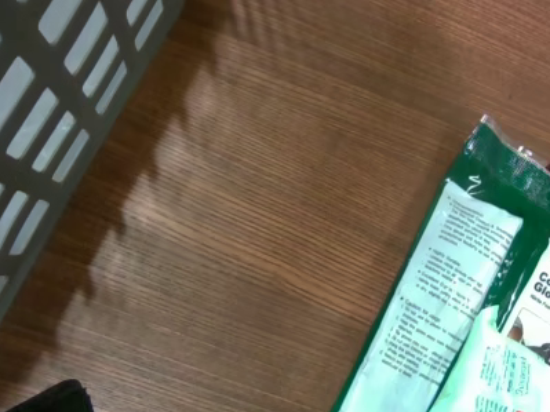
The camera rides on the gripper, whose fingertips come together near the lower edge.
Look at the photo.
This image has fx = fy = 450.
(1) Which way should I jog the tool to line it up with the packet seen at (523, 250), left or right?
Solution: right
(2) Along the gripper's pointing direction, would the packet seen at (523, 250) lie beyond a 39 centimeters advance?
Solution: no
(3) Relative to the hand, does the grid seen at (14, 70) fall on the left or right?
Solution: left
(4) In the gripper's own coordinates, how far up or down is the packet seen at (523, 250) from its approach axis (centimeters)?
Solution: 4.8 centimeters down
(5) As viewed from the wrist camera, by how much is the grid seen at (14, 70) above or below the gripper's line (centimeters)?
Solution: 6.1 centimeters up
